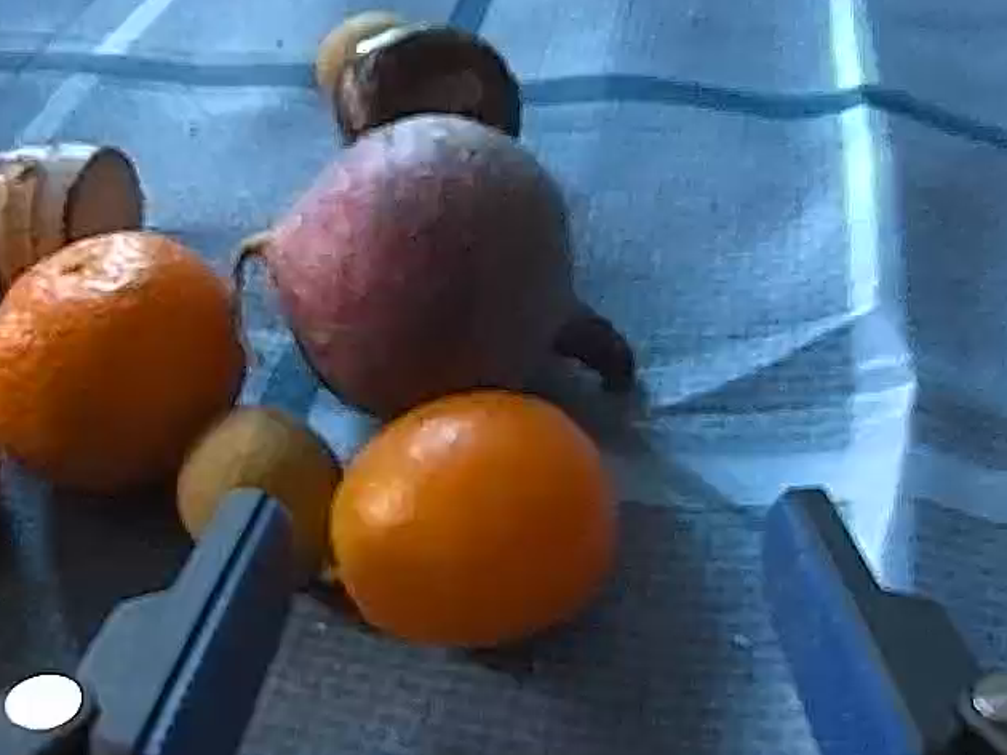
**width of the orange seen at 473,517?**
38 mm

